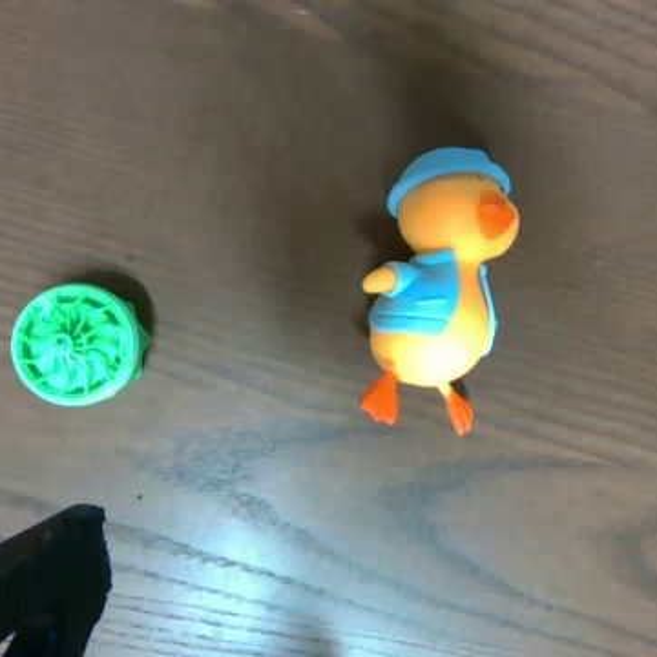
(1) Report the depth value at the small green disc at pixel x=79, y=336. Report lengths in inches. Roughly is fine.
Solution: 10 inches
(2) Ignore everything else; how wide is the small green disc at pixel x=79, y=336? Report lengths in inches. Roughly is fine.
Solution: 2 inches
